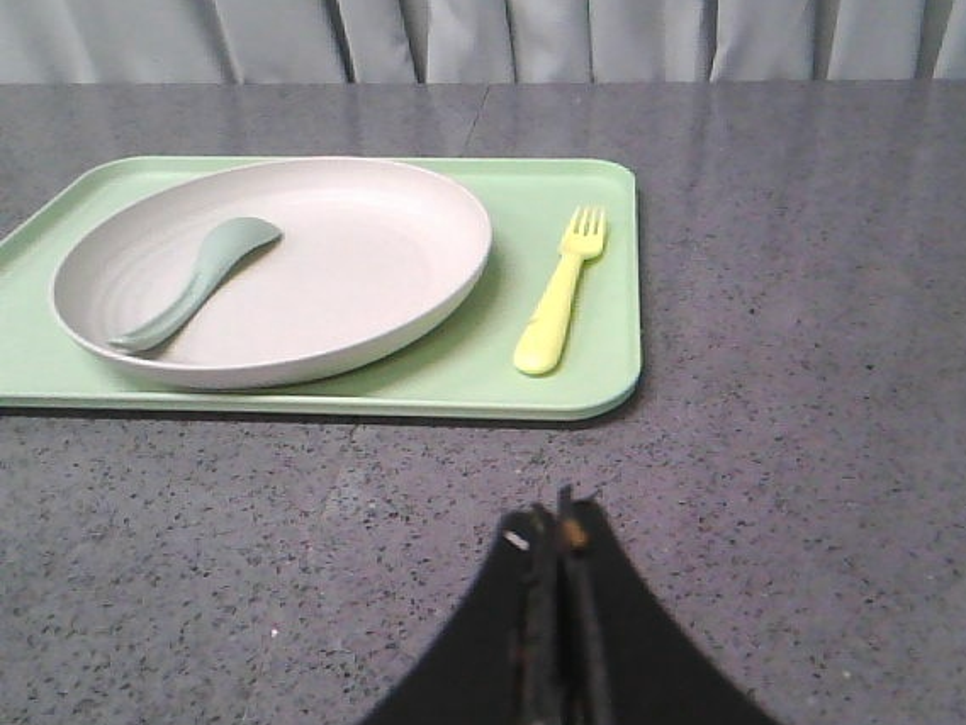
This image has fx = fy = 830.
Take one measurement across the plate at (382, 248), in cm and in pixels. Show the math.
Real size ≈ 21.4 cm
Edges: (51, 299), (489, 247)
Apparent size = √((489 − 51)² + (299 − 247)²) = 441 px
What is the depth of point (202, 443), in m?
0.368
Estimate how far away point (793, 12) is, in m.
0.719
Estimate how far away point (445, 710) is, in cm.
6.9
